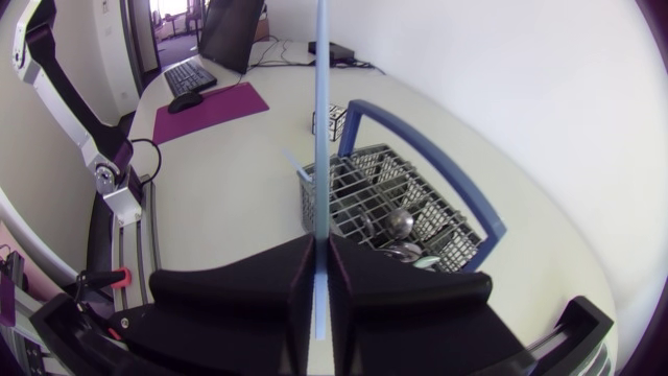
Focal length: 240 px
Tell me the distance from the camera to the metal spoon at (400,221). A rough figure will do. Answer: 22 cm
Pick the farther one: point (264,101) or point (424,143). Answer: point (264,101)
Given 30 cm, is point (485,209) nearer the camera than that? Answer yes or no. Answer: yes
Is point (488,144) or is point (193,172) the farther one from the camera? Answer: point (488,144)
What depth would a depth sensor at the camera report for point (427,112)? A rough figure will do. Answer: 70 cm
Point (483,163): less than 41 cm from camera? Answer yes or no. Answer: no
Compute the norm of the vector from point (427,112) to the metal spoon at (400,221). A rough figure will do. Answer: 61 cm
